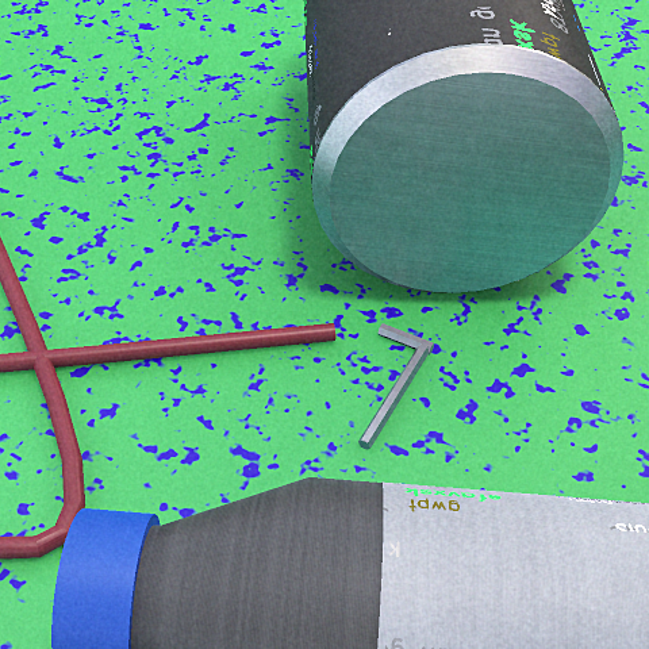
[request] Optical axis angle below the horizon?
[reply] Roughly 46°.
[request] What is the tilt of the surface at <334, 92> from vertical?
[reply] Roughly 30°.
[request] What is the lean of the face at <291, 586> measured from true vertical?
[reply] Roughly 62°.
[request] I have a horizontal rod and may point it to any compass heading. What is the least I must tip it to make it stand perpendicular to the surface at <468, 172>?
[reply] Roughly 0°.
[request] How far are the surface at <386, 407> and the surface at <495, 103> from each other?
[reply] Roughly 7.4 cm.
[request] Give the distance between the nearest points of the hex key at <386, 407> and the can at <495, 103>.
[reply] Roughly 1.1 cm.
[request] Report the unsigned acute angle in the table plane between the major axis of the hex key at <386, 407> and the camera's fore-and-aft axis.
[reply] Roughly 25°.
